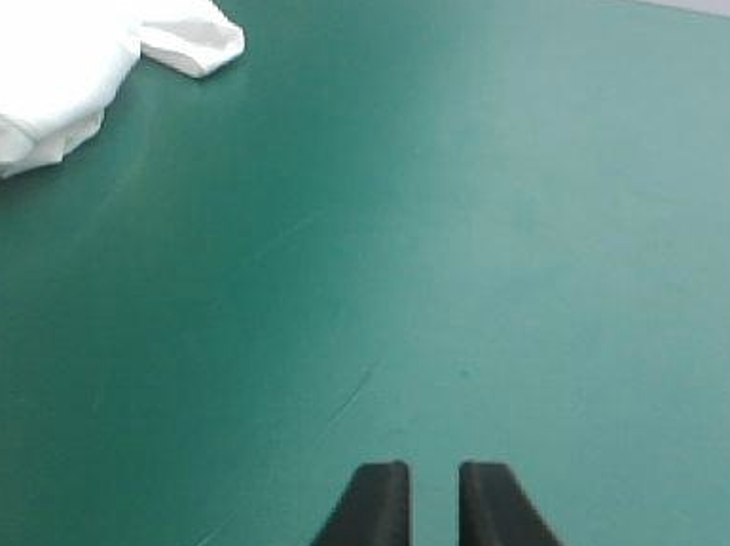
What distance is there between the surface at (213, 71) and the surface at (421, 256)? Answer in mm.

185 millimetres

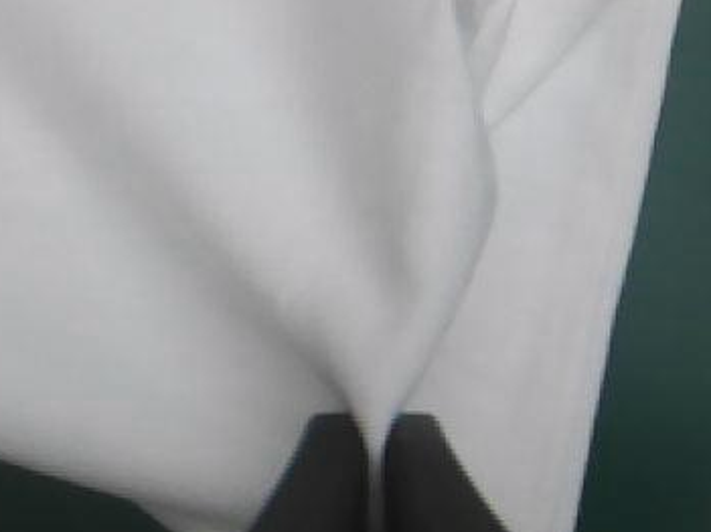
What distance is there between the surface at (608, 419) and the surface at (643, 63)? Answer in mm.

67 millimetres

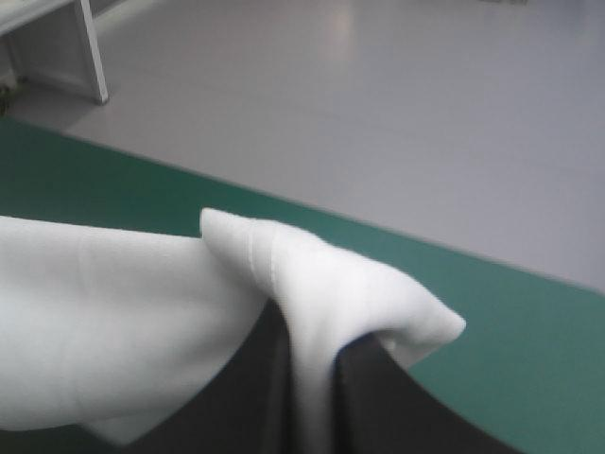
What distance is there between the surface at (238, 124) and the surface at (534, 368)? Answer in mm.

2144 millimetres

